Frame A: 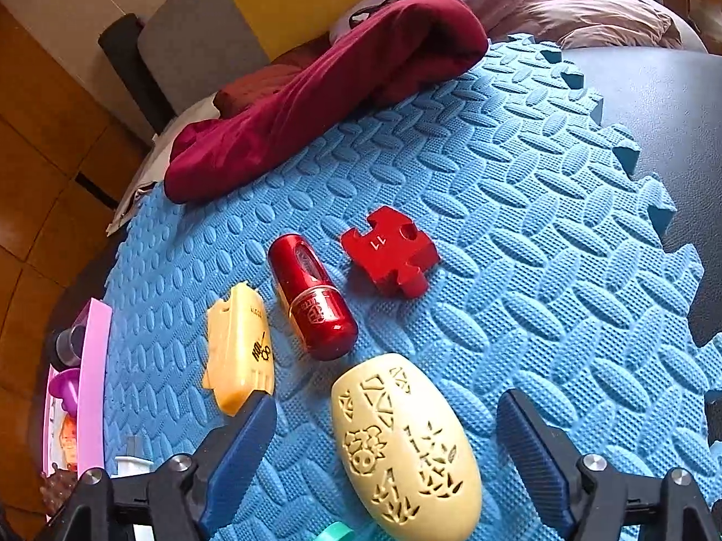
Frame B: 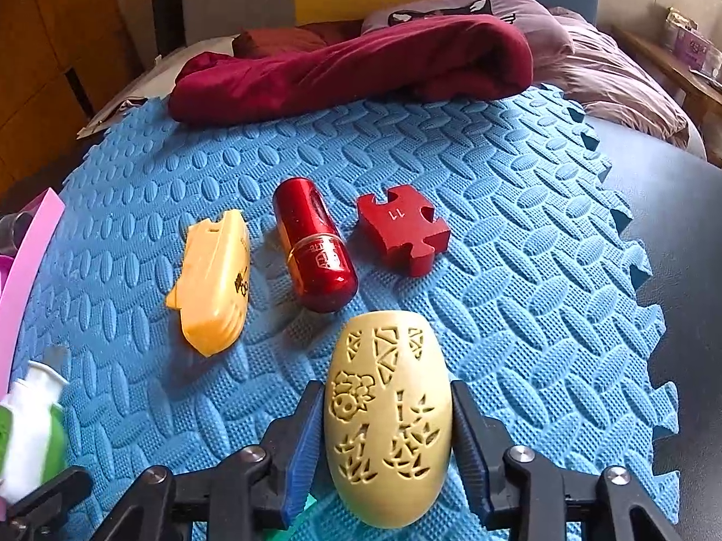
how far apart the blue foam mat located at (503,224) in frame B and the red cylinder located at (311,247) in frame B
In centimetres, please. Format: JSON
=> {"value_cm": 10.2}
